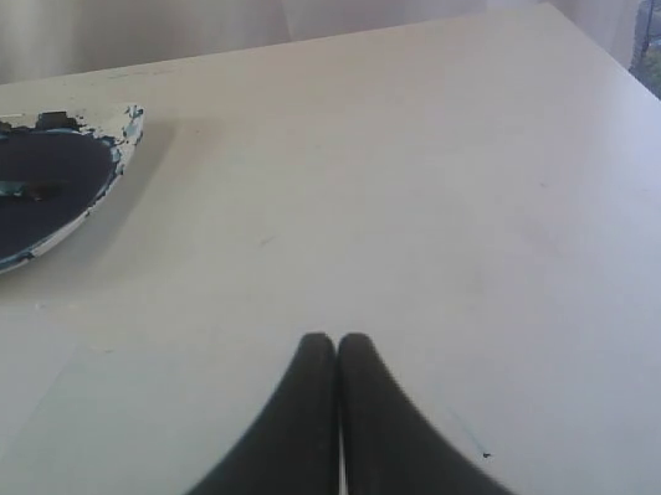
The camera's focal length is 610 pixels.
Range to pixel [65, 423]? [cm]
31
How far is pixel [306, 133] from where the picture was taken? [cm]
52
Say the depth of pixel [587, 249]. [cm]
36
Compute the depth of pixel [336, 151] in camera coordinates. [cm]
49
